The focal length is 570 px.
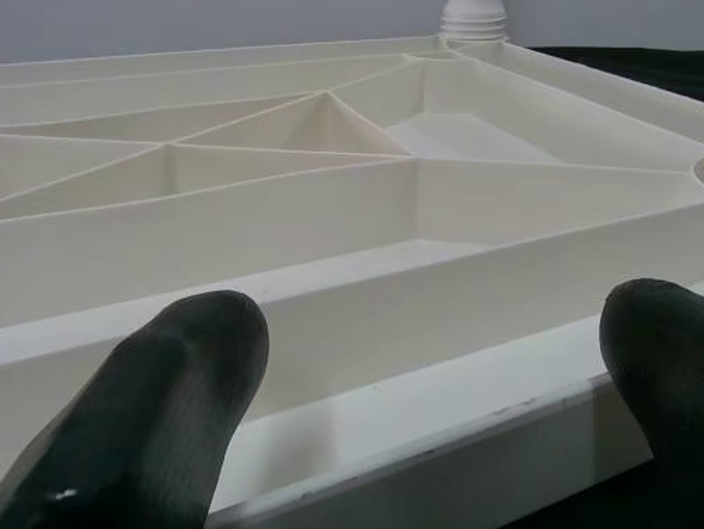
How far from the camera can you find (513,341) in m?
0.156

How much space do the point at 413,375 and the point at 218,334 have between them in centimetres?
7.4

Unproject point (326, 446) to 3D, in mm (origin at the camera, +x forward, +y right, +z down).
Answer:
(130, -6, 42)

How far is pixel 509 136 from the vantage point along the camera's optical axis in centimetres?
32.0

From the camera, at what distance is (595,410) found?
0.106 metres

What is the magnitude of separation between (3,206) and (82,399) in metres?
0.137

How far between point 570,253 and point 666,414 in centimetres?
7.9

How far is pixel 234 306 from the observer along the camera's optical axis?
0.095 m

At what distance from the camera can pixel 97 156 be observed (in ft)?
0.722

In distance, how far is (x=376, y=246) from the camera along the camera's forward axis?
20.4 centimetres

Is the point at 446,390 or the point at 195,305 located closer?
the point at 195,305

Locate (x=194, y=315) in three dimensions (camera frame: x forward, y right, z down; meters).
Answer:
(0.086, -0.023, 0.007)

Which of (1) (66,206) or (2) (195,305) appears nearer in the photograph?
(2) (195,305)

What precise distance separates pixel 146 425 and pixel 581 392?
0.249 ft

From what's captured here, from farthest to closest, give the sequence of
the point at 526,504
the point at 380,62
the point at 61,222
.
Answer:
the point at 380,62, the point at 61,222, the point at 526,504

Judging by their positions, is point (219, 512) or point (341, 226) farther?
point (341, 226)

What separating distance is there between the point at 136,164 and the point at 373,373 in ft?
0.389

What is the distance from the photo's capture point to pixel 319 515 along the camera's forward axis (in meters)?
0.091

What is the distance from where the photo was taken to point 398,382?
146mm

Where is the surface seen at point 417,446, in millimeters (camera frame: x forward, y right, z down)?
(95, 11, 31)

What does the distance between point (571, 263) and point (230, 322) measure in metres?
0.100

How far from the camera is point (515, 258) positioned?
5.75 inches

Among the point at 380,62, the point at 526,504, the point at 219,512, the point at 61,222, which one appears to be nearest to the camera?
the point at 219,512
